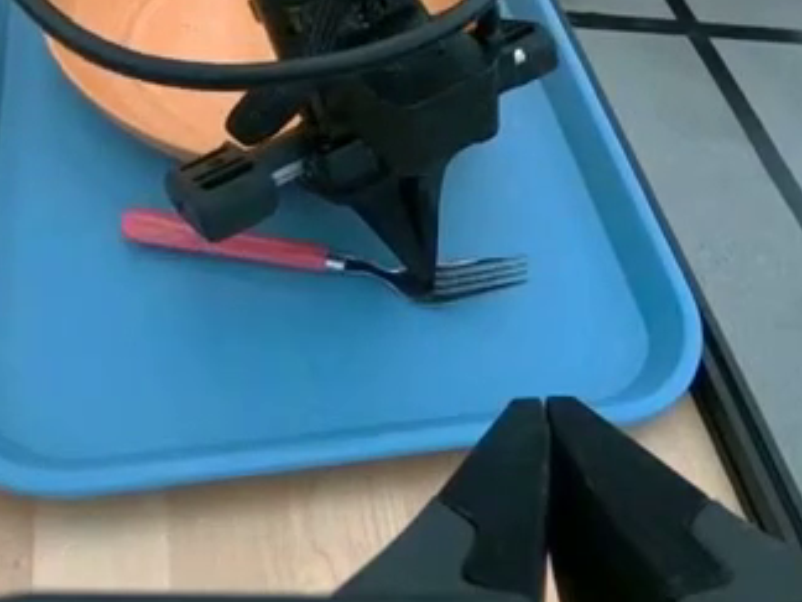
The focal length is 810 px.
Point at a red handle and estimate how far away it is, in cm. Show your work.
Pixel: (157, 229)
Endpoints: (121, 222), (328, 259)
Span in pixels = sqrt((328 - 121)^2 + (259 - 222)^2) = 210 px
Physical span: about 9.8 cm
Distance from the camera = focal length * physical span / span in pixels = 810 * 9.8 / 210 = 37.8 cm
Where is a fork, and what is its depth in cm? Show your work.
Pixel: (466, 278)
Endpoints: (125, 236), (515, 285)
Span in pixels = sqrt((515 - 125)^2 + (285 - 236)^2) = 393 px
Physical span: about 19.0 cm
Distance from the camera = focal length * physical span / span in pixels = 810 * 19.0 / 393 = 39.2 cm
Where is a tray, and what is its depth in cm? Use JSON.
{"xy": [125, 370], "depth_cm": 33.9}
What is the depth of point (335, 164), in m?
0.333
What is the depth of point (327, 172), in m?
0.333
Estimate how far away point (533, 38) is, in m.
0.369
